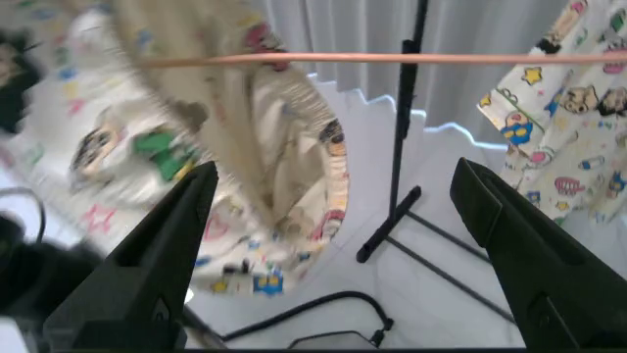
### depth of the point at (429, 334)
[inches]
Around 38.5 inches

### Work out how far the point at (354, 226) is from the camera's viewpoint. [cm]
Around 127.3 centimetres

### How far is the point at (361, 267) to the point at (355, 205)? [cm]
Around 27.4 centimetres

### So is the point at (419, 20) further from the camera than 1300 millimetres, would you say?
No

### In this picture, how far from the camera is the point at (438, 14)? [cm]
Around 121.1 centimetres

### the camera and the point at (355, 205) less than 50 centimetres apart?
No

